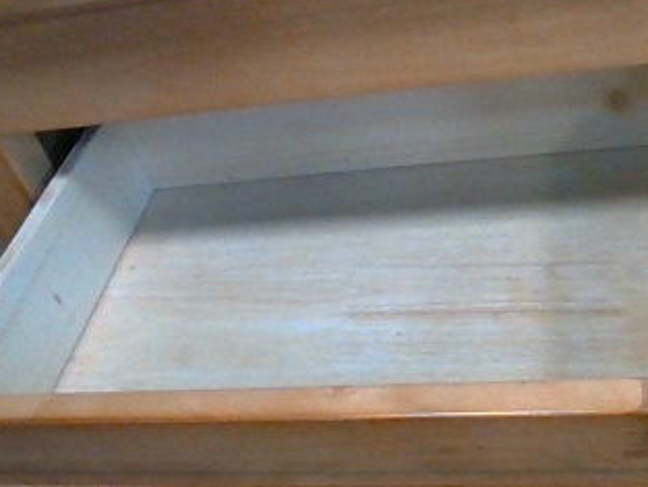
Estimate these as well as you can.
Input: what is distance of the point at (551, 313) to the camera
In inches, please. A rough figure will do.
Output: 16 inches
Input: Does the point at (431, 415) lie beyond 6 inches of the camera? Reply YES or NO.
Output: YES
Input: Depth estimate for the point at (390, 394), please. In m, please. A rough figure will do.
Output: 0.26 meters
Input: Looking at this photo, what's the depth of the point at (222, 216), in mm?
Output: 535 millimeters
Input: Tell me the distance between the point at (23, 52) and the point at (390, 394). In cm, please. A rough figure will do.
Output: 26 centimeters
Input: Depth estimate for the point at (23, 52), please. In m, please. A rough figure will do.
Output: 0.41 meters
